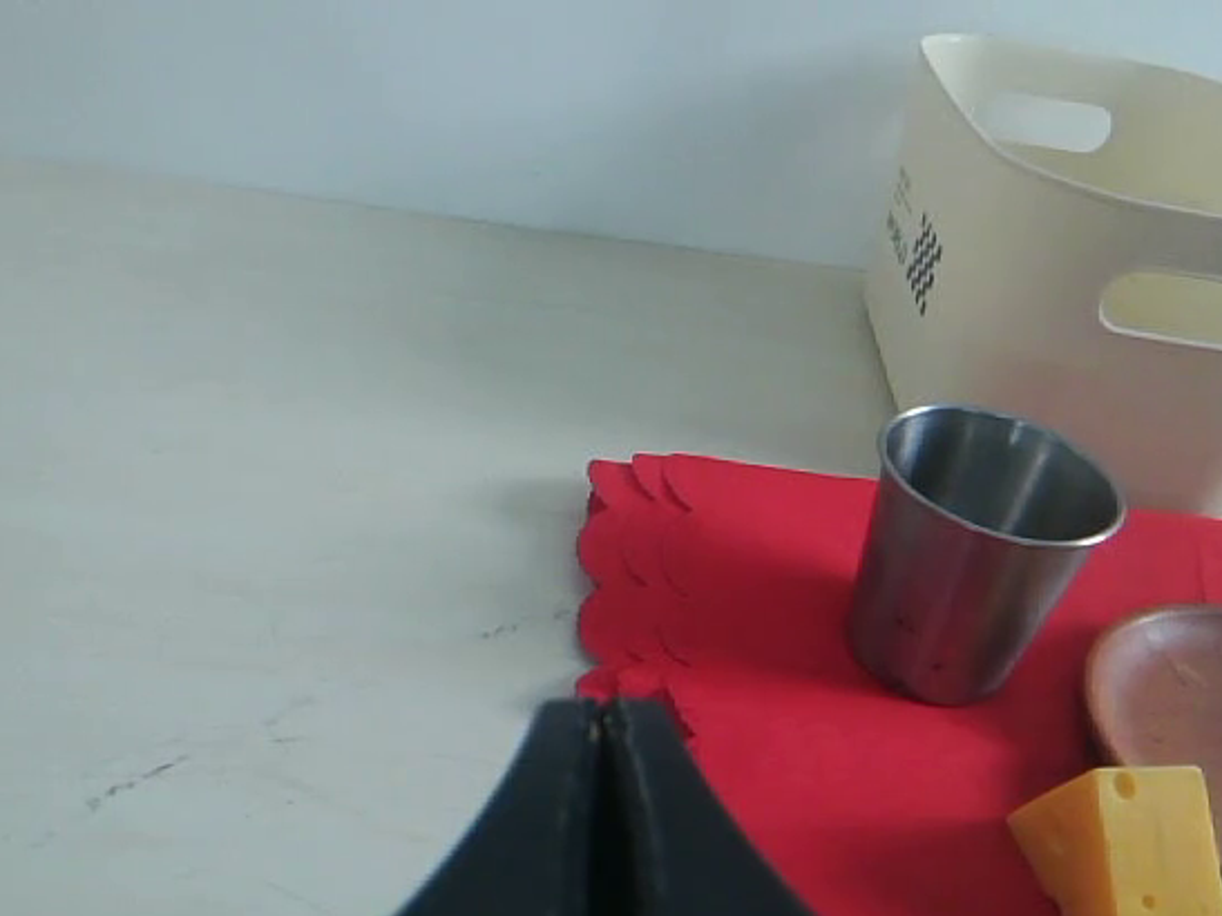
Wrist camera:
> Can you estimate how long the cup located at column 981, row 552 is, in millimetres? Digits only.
98
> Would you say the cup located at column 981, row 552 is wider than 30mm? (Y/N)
Y
